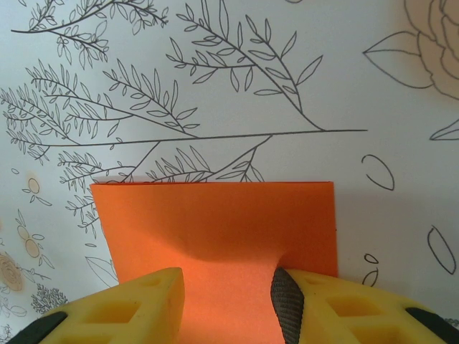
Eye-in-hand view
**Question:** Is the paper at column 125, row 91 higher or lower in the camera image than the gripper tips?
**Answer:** Higher.

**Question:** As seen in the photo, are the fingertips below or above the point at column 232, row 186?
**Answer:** Below.

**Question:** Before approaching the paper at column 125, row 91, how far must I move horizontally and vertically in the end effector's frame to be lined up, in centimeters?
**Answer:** Left 3.8 centimeters, up 5.6 centimeters.

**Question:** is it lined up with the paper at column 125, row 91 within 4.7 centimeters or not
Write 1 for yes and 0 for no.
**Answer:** 0

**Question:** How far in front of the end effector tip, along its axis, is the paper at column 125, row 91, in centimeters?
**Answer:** ~3.1 centimeters.

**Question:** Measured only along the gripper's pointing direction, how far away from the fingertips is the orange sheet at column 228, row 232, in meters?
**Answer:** ~0.007 meters.

